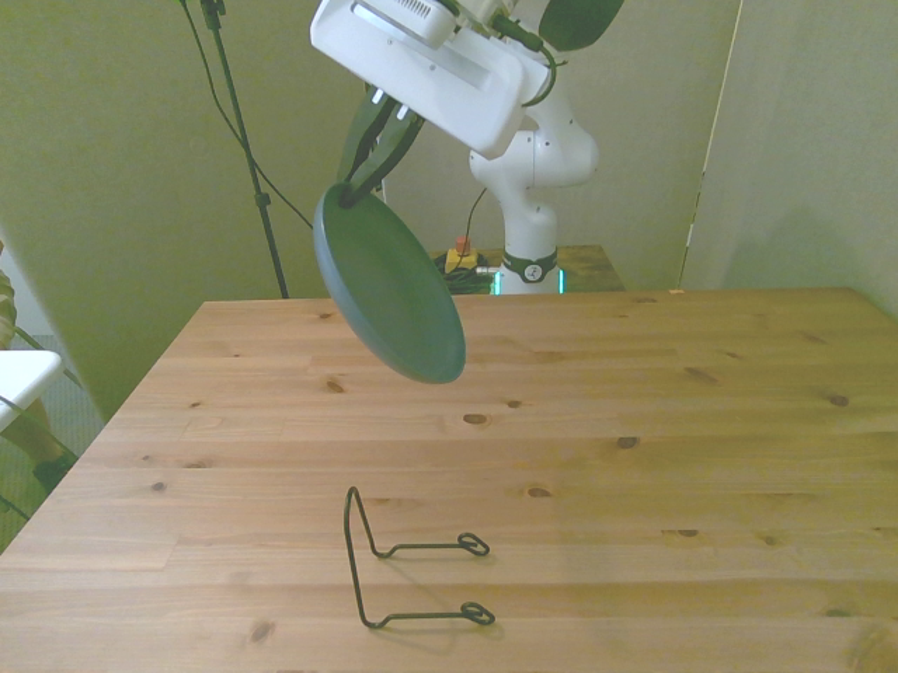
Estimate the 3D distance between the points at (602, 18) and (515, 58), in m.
0.144
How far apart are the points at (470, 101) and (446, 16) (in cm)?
6.6
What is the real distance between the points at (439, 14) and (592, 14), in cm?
15.6
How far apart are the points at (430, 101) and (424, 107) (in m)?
0.006
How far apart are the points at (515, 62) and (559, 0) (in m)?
0.125
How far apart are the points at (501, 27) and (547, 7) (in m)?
0.098
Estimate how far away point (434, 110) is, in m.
0.432
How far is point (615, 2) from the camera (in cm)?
48.6
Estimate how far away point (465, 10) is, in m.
0.406
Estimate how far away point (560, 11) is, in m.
0.485
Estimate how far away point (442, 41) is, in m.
0.426
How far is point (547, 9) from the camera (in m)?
0.488
